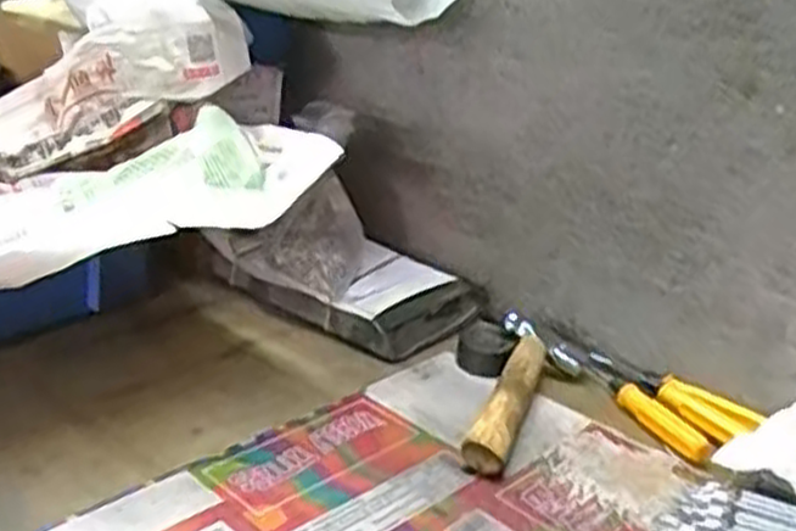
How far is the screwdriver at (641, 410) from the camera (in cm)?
58.6
